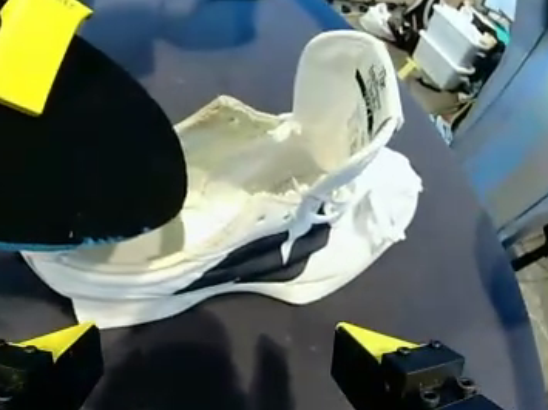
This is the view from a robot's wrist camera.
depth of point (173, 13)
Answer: roughly 39.1cm
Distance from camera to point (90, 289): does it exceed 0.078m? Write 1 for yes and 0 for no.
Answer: 1
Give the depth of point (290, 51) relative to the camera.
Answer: roughly 39.3cm
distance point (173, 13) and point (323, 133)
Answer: roughly 36.3cm
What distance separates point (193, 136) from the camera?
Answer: roughly 16.7cm
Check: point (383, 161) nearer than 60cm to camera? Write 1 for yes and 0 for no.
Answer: 1
